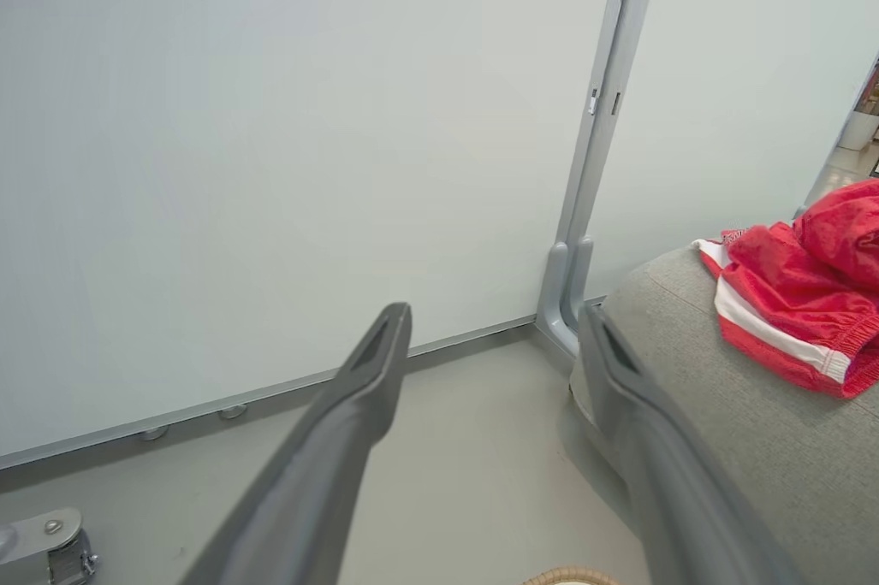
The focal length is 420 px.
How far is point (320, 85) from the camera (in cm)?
41.2
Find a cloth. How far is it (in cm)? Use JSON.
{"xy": [845, 300], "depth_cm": 33.9}
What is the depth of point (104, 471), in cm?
49.6
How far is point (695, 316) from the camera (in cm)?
42.2
